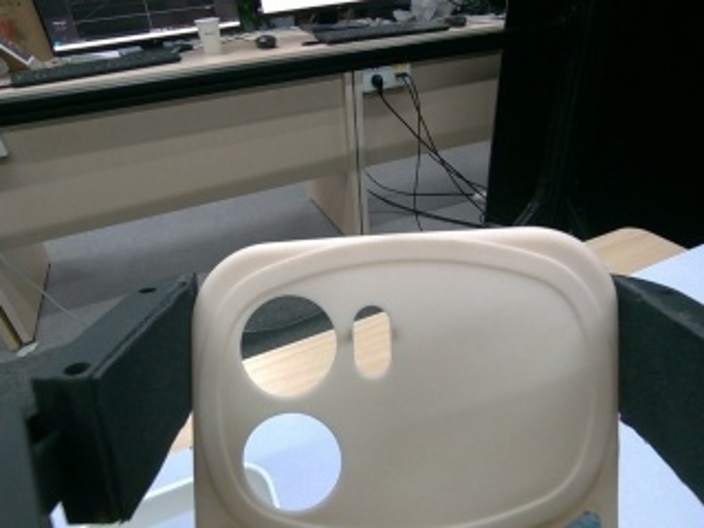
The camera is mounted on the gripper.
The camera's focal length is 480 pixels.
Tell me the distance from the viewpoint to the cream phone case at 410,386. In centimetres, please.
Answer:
It's 9.0 centimetres away.
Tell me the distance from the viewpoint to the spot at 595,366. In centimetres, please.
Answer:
It's 8.9 centimetres away.
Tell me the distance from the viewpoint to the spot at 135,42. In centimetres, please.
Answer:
It's 160.6 centimetres away.
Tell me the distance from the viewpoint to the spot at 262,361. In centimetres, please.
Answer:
It's 47.5 centimetres away.
